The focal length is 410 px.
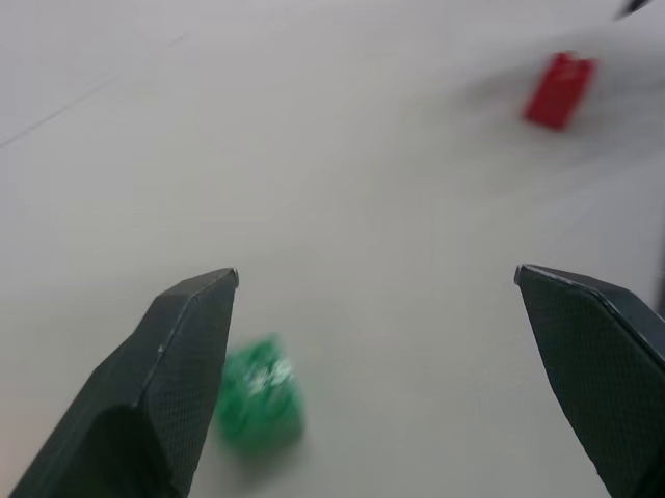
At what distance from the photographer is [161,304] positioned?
7.3 cm

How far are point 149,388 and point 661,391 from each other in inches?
2.89

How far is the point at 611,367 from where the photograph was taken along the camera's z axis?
6.8 cm

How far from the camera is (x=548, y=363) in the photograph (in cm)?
8.9

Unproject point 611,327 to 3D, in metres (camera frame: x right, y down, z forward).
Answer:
(0.047, 0.013, 0.068)

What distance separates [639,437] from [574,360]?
0.058 feet

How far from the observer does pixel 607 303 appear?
70 mm

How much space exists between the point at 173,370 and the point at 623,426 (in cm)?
7.3

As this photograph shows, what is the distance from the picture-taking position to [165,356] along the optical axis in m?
0.061

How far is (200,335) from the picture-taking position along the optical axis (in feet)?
0.244

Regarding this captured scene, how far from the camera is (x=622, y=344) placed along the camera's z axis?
2.57 inches

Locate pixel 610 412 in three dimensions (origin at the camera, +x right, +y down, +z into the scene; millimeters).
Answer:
(47, 27, 68)

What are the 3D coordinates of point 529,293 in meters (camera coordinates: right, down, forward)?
(0.046, 0.010, 0.096)

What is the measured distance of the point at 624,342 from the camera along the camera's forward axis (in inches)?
2.55

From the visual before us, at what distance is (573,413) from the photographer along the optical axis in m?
0.078
